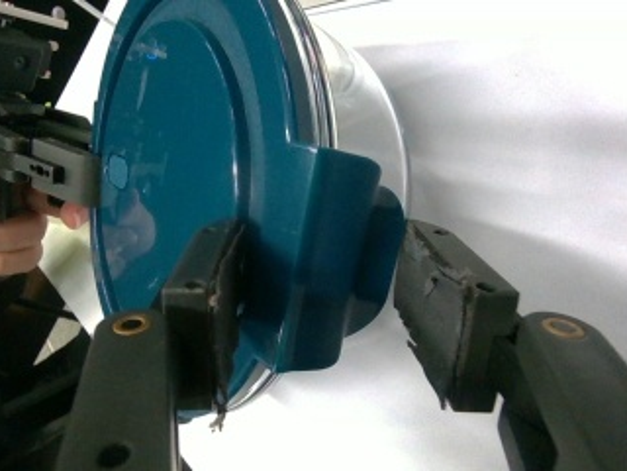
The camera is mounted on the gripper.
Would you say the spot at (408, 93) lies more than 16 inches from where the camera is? No.
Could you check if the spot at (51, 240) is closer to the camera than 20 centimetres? No.
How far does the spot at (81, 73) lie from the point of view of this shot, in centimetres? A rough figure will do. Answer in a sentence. The spot at (81, 73) sits 55 centimetres from the camera.
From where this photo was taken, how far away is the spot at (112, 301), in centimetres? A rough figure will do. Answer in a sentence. The z-distance from the camera to the spot at (112, 301) is 18 centimetres.
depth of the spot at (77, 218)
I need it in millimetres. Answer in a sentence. The spot at (77, 218) has a depth from the camera of 233 millimetres.
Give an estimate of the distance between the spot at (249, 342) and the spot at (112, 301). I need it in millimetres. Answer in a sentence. Measured point to point, the spot at (249, 342) and the spot at (112, 301) are 114 millimetres apart.
